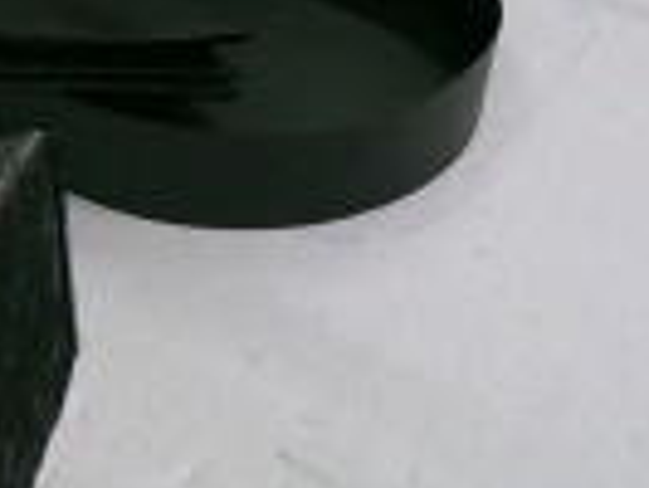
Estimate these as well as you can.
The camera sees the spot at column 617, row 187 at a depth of 0.30 m.
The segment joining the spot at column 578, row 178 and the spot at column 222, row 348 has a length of 0.12 m.
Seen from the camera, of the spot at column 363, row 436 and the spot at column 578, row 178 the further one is the spot at column 578, row 178.
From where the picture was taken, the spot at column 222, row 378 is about 0.23 m away.
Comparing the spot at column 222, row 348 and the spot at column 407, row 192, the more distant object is the spot at column 407, row 192.
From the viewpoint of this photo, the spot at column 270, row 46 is 0.34 m away.
